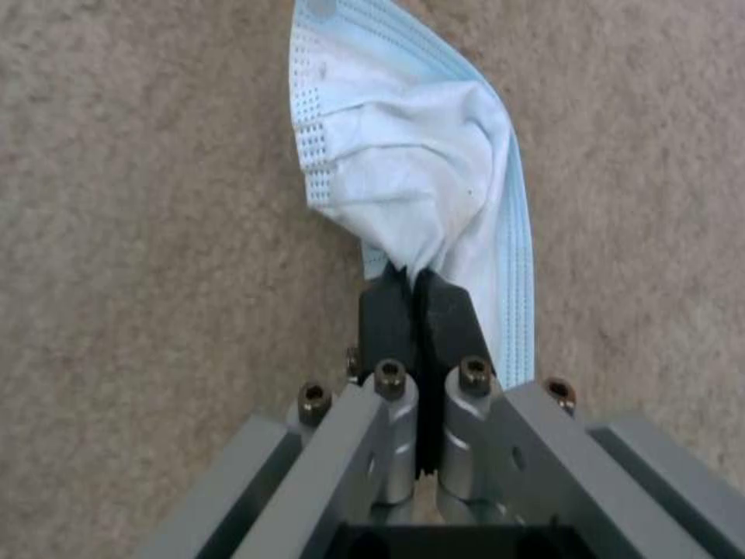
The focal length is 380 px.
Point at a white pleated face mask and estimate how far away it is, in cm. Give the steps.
Position in the image: (407, 142)
Opposite edges: (317, 209), (521, 172)
Apparent size = √((521 - 317)² + (209 - 172)²) = 207 px
Actual size ≈ 7.8 cm
Depth = focal length · actual size / apparent size = 380 · 7.8 / 207 = 14.3 cm
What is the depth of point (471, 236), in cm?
13.7
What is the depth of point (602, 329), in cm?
15.4
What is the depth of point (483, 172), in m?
0.138
